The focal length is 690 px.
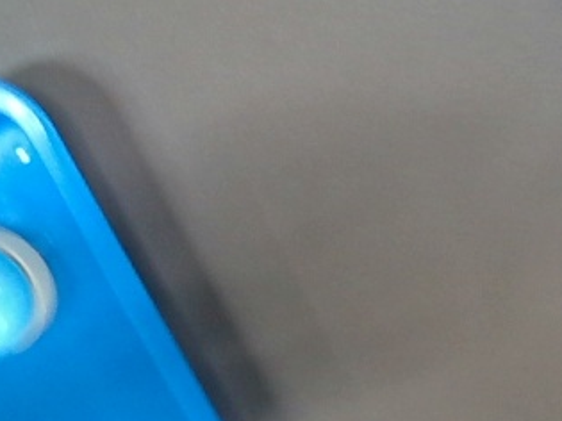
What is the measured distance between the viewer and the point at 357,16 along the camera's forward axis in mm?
303

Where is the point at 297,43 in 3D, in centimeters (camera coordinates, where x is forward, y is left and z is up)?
(31.1, -0.8, 7.5)

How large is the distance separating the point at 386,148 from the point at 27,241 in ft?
0.608

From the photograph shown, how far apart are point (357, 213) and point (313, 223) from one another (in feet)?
0.073

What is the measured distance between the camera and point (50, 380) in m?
0.385

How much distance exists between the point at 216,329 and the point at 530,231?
165 millimetres

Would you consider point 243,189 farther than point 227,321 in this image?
No

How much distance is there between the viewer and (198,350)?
0.366 metres

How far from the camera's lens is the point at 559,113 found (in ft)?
0.982

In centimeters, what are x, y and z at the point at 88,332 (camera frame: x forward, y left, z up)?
(37.2, 9.8, -6.3)

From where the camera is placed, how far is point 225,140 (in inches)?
12.99

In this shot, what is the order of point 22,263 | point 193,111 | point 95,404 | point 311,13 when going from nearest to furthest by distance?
point 311,13 < point 193,111 < point 22,263 < point 95,404

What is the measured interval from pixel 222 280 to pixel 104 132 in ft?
0.299

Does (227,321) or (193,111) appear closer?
(193,111)

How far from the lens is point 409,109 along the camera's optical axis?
1.020ft

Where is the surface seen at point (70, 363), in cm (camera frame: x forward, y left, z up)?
(37.9, 11.0, -8.0)

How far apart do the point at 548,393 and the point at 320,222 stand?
147mm

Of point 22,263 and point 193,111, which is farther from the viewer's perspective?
point 22,263

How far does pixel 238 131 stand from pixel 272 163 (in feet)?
0.071

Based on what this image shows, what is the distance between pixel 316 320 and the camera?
349mm

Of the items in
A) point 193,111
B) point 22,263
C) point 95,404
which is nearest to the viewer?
point 193,111

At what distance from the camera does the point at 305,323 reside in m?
0.351

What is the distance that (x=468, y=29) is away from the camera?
0.296m
